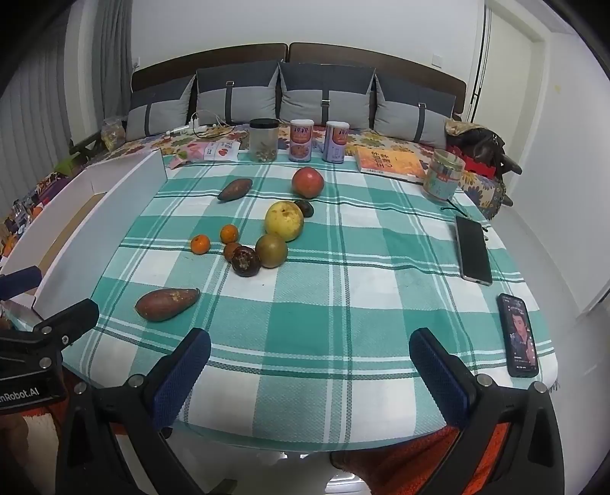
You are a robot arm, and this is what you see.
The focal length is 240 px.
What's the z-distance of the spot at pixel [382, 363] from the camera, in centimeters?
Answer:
25.0cm
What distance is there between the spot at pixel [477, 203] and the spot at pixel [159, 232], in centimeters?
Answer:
140.5cm
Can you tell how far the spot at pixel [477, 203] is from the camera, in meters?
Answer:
1.026m
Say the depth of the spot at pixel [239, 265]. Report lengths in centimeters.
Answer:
31.5cm
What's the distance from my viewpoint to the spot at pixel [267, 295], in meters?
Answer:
0.308m
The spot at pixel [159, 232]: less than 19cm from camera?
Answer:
no
